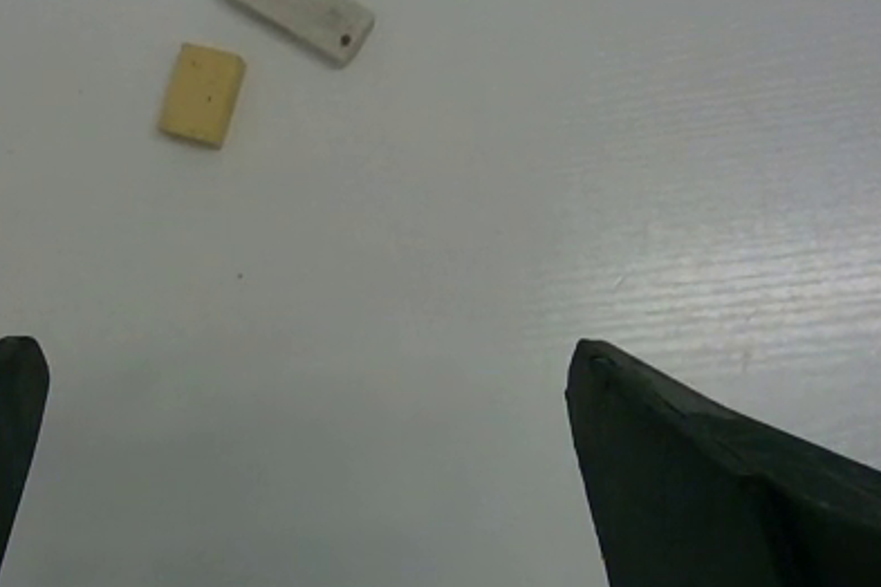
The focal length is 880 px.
Jaw opening for the small beige rectangular block at (202, 92)? Report lengths in centimetres.
approx. 2.4 centimeters
